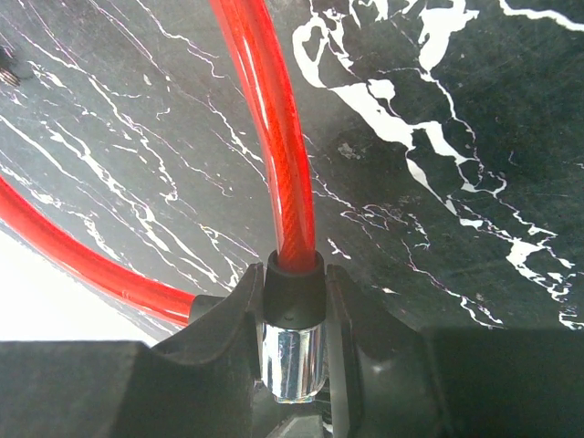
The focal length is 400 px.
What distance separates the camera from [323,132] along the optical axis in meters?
0.143

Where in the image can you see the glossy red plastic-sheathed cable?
(283,137)

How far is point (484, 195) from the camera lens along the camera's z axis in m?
0.129

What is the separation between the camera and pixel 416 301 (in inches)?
7.68

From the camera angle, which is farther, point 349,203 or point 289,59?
point 349,203

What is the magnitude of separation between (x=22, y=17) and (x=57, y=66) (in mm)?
22

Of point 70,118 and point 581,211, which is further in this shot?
point 70,118

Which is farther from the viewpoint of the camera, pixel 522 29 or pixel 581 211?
pixel 581 211

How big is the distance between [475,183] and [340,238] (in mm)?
72

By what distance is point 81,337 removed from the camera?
60.7cm

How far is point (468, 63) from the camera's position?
0.332 feet

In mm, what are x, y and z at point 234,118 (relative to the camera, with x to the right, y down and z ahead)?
(-23, -40, 159)

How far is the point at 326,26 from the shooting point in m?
0.113

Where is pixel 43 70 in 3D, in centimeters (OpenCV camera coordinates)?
(-12.3, -7.3, 19.9)

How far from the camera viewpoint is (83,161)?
25.5 centimetres

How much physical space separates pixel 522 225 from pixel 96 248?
0.374 m

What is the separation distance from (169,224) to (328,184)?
0.143m

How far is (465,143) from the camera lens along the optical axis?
119 mm
